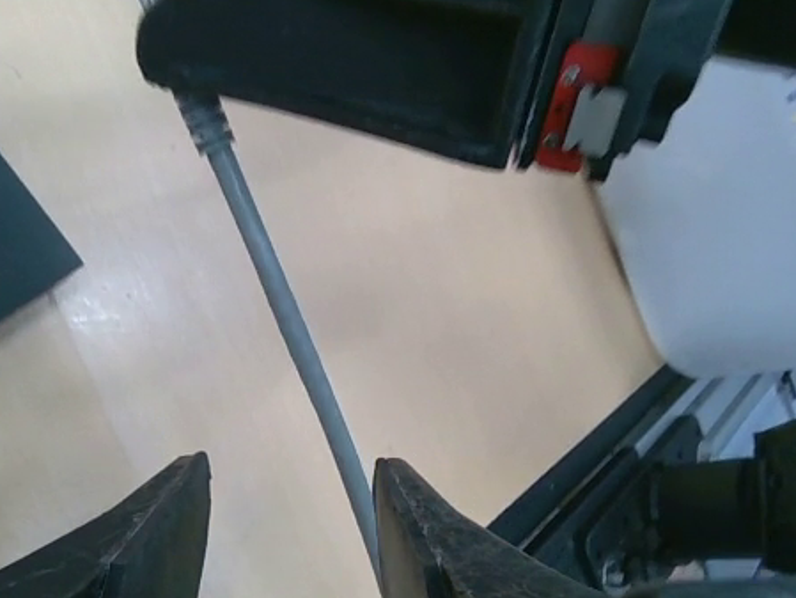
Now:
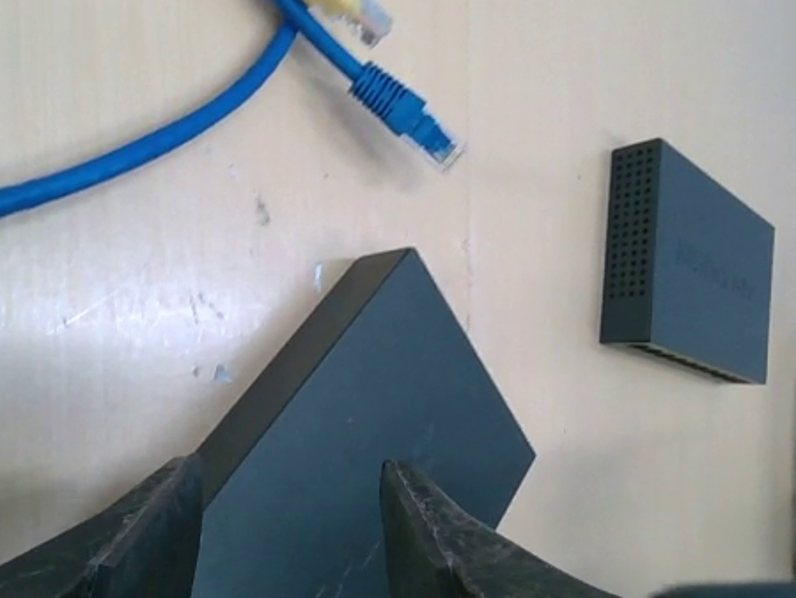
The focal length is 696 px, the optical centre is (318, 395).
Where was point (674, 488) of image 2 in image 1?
[390, 192]
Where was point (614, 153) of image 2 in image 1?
out of view
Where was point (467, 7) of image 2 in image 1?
out of view
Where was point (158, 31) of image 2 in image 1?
out of view
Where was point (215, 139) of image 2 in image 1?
out of view
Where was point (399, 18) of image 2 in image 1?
out of view
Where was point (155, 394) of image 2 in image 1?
out of view
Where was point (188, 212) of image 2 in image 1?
out of view
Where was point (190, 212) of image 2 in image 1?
out of view
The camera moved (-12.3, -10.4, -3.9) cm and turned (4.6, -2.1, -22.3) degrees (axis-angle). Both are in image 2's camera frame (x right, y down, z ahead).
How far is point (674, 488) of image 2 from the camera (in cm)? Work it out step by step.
Same point in image 1: (390, 192)
Lens distortion: small
With the camera's turn undone = (390, 192) rotated by (-4.6, 2.1, 22.3) degrees = (474, 295)
Shift in x = 474 − 674 = -200 px
Pixels from centre = 474 − 318 = 156 px
Depth = (focal length × move right − pixels from centre × move ahead) ÷ shift = (696 × (-12.3) − 156 × (-3.9)) ÷ (-200) = (-8560.8 − (-608.4)) ÷ (-200) = -7952.4 ÷ (-200) = 39.8 cm
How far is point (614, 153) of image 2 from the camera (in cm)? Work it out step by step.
Same point in image 1: out of view, so can't triangulate
Estimated depth ≈ 34.1 cm
